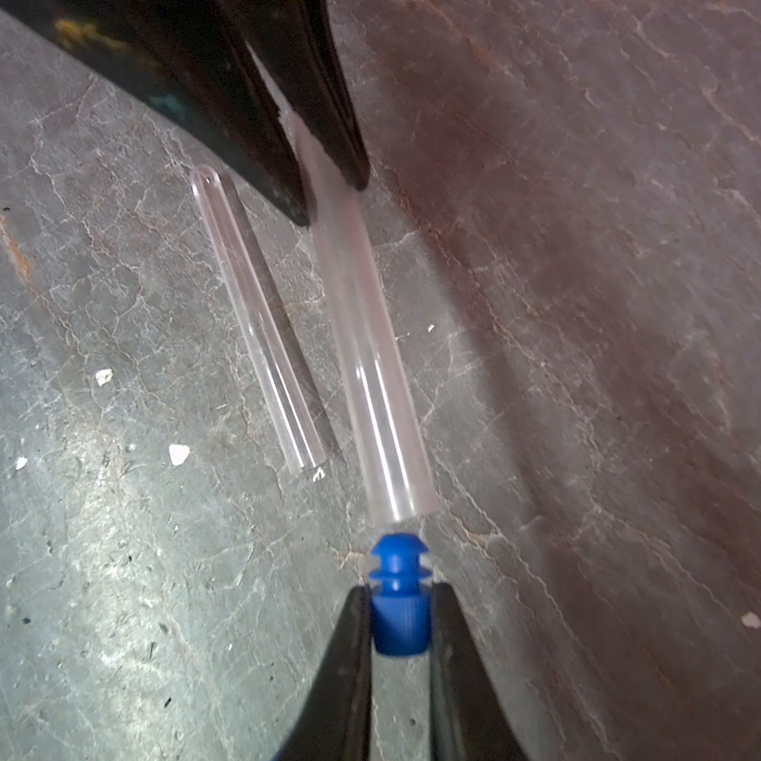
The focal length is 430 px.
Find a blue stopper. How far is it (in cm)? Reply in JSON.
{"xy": [397, 590], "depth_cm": 8.8}
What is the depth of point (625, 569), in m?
0.174
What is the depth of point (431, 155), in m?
0.231
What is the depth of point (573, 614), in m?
0.169
